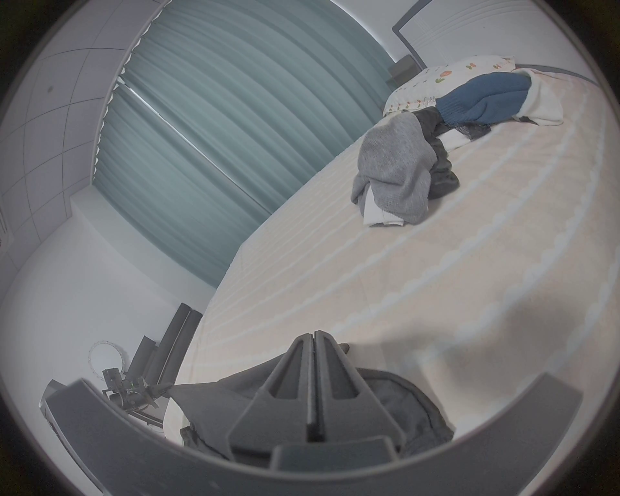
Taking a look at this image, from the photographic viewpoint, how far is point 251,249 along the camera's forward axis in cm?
106.4

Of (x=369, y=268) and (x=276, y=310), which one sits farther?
(x=276, y=310)

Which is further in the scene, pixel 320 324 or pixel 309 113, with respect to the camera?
pixel 309 113

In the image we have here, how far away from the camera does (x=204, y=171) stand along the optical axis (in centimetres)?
140.0

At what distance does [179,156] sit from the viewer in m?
1.284

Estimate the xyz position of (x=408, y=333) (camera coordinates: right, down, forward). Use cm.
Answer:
(10.3, 8.9, 14.8)

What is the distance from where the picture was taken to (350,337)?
194mm

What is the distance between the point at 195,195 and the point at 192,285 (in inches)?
52.99

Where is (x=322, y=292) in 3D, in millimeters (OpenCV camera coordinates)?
(24, 80, 298)

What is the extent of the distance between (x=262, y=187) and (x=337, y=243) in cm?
135.7

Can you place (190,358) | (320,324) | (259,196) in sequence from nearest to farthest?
1. (320,324)
2. (190,358)
3. (259,196)

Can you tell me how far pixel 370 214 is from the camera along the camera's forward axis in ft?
0.923

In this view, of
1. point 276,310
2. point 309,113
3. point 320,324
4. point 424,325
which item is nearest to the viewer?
point 424,325

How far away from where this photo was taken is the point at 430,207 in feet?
0.731

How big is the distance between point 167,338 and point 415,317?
8.012ft

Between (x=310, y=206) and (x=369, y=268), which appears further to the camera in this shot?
(x=310, y=206)

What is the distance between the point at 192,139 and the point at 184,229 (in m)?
1.069

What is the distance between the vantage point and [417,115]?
0.229 metres

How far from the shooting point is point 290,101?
1.064 m

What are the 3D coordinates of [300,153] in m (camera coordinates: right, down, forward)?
(-0.080, -0.801, 1.309)

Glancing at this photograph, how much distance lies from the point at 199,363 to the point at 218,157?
1597 mm

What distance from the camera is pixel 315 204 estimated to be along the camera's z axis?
26.41 inches

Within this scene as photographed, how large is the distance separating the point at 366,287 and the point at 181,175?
201.5cm
